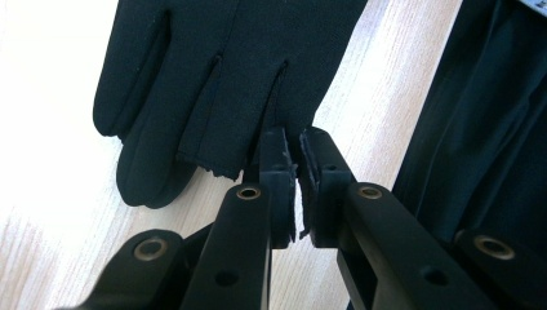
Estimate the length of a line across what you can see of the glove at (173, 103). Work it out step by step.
Actual span ≈ 10.6 cm
Opposite edges: (94, 103), (319, 103)
Apparent span = 319 − 94 = 225 px
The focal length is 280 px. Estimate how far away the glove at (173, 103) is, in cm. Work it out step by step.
Distance = focal length × actual span ÷ apparent span = 280 × 10.6 ÷ 225 = 13.2 cm
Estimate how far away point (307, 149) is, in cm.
10.0
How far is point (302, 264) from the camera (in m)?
0.17
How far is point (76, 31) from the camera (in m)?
0.14
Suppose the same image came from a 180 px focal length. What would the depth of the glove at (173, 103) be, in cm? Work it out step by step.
Distance = focal length × actual span ÷ apparent span = 180 × 10.6 ÷ 225 = 8.5 cm
